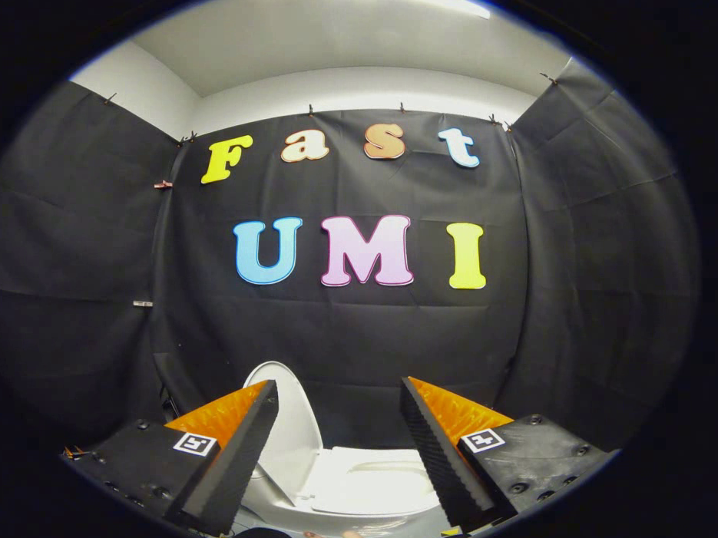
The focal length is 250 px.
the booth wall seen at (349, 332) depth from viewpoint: 92.6 cm
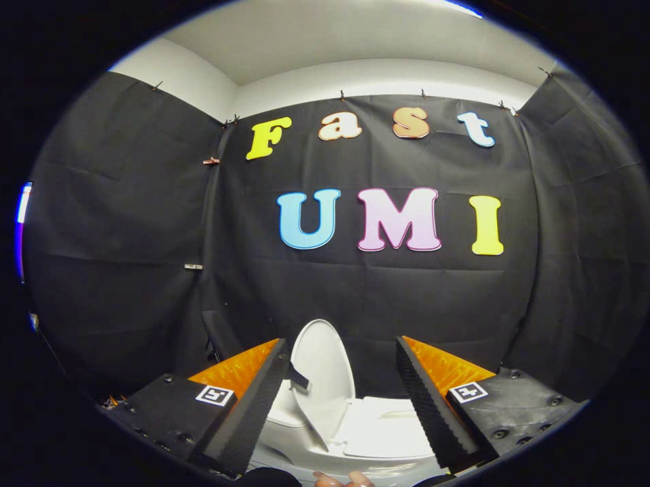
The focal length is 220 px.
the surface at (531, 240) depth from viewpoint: 73.5 cm
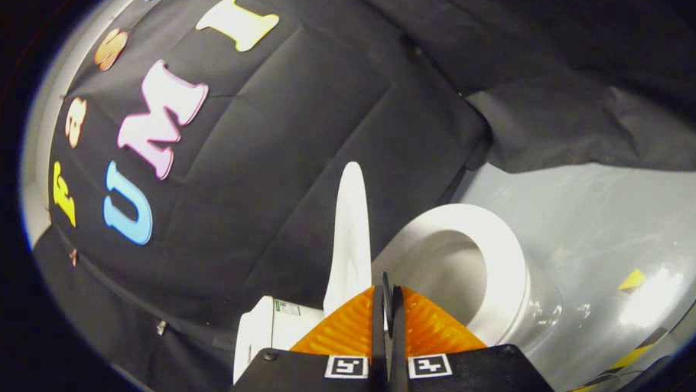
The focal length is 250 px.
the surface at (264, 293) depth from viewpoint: 88.8 cm
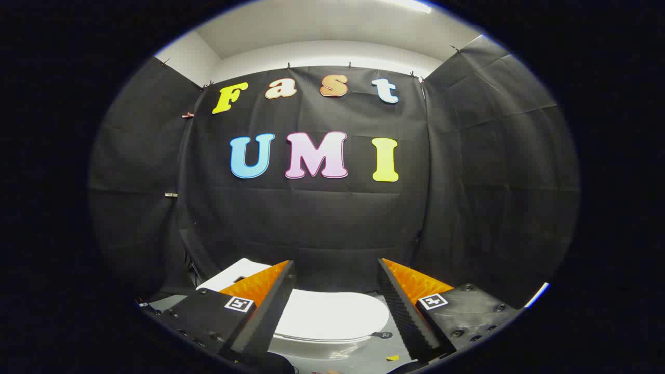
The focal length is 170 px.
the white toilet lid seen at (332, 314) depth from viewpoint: 50.2 cm
